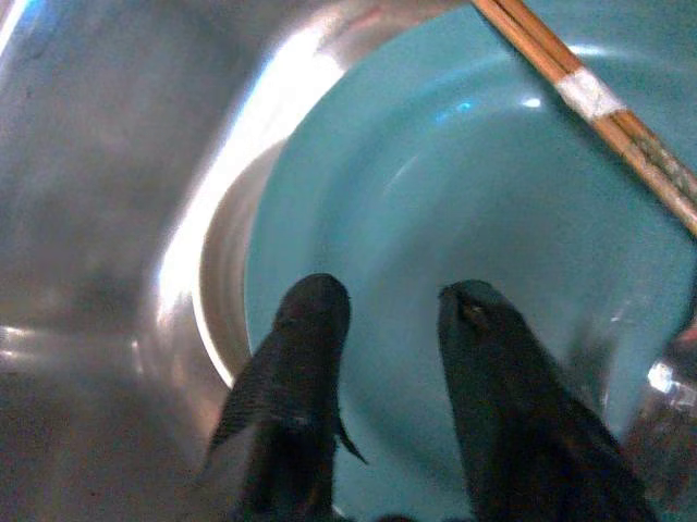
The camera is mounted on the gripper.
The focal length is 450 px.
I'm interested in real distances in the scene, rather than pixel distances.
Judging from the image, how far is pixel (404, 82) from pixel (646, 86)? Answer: 8.2 cm
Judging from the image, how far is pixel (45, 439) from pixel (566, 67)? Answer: 29.2 cm
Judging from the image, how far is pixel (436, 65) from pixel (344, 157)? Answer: 4.8 cm
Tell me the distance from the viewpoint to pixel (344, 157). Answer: 17.3 cm
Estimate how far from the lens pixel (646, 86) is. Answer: 14.6 cm
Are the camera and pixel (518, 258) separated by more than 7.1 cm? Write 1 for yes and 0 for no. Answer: 1
